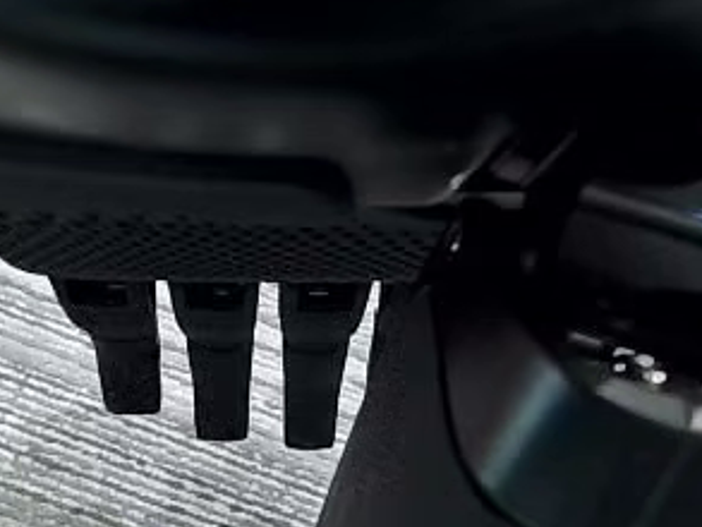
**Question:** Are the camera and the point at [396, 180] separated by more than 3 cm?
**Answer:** yes

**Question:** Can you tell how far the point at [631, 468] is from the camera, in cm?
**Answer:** approximately 6.0 cm

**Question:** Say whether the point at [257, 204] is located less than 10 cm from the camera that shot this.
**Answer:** yes

